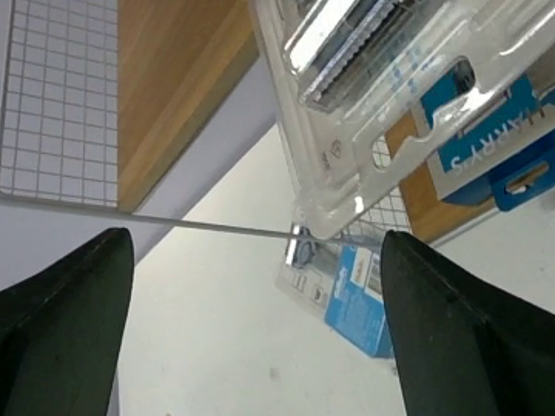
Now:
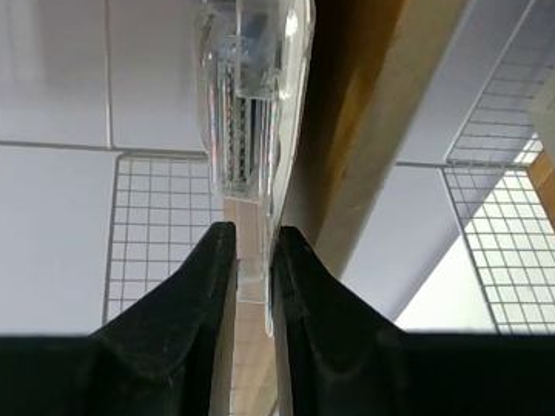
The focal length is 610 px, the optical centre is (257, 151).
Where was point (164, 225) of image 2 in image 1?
[61, 25]
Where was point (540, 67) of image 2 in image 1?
out of view
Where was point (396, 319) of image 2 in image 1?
[216, 183]
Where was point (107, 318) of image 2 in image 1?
[6, 91]
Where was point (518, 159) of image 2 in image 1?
hidden
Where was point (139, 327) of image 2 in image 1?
on the gripper
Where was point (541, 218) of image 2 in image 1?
hidden
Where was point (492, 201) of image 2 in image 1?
hidden
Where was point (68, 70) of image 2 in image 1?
out of view
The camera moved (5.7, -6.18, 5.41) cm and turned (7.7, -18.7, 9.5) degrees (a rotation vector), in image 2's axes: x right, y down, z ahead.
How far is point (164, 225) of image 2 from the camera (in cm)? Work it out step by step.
Same point in image 1: (61, 25)
Lens distortion: small
Without the rotation = (61, 25) rotated by (-7.7, 18.7, -9.5) degrees = (257, 129)
Disparity in y = 129 - 225 = -96 px
Pixels from centre = 129 - 151 = -22 px
Depth = (focal length · move down - pixels from centre · move ahead) / disparity = (610 · (-6.18) - (-22) · 5.41) / (-96) = (-3769.8 - (-119.02)) / (-96) = -3650.78 / (-96) = 38.0 cm
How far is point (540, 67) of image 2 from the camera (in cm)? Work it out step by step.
Same point in image 1: out of view, so can't triangulate
Estimated depth ≈ 37.9 cm
